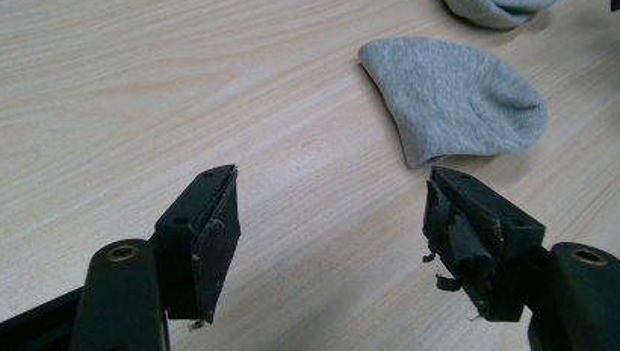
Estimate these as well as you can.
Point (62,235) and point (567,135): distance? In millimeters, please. 249 millimeters
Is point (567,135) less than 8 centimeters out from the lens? no
